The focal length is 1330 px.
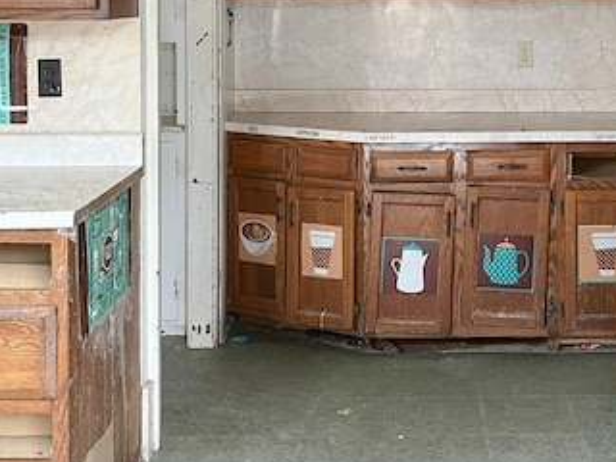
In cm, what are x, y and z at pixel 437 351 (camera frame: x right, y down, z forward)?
(53, 49, 546)

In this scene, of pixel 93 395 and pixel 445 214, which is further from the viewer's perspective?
pixel 445 214

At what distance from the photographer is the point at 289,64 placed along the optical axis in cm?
601

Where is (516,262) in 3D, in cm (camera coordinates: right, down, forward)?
(84, 13, 535)

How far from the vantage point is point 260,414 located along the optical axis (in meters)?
4.64

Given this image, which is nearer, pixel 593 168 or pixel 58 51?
pixel 58 51

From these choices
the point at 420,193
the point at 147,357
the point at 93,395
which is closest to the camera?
the point at 93,395

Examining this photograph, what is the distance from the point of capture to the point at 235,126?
5602 mm

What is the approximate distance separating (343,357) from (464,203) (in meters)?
0.79

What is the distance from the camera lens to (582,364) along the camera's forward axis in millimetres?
5213

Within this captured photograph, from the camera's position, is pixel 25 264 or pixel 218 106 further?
pixel 218 106

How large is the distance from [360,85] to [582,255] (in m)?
1.34

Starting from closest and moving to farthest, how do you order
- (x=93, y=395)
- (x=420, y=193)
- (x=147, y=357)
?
1. (x=93, y=395)
2. (x=147, y=357)
3. (x=420, y=193)

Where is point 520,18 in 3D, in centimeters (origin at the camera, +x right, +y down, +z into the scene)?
(96, -96, 590)

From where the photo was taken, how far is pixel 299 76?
19.7ft

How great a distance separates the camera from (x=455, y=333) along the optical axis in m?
5.40

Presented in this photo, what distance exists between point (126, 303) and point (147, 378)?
0.39 meters

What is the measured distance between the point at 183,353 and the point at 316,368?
59 cm

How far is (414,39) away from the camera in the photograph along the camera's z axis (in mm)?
5966

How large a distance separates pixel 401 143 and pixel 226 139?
0.79m

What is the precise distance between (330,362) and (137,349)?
1.40 metres

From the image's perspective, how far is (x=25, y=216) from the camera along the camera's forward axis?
324cm

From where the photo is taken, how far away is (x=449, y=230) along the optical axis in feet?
17.5
